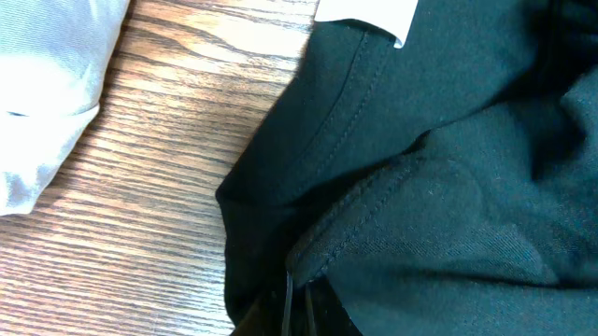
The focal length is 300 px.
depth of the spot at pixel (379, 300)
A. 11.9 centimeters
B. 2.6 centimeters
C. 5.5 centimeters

A

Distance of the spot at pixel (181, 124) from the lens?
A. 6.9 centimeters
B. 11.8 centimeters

B

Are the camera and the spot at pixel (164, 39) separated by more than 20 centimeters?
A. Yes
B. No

B

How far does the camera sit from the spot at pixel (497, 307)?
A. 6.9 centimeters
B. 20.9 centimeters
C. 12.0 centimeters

C

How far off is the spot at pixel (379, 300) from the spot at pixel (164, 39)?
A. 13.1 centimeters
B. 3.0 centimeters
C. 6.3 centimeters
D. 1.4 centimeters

A

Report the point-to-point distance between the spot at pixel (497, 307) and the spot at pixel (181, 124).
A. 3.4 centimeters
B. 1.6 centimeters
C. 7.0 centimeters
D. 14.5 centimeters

D

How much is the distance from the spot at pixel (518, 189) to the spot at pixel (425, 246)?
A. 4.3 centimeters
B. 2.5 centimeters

A

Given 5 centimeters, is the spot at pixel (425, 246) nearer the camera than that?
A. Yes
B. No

B

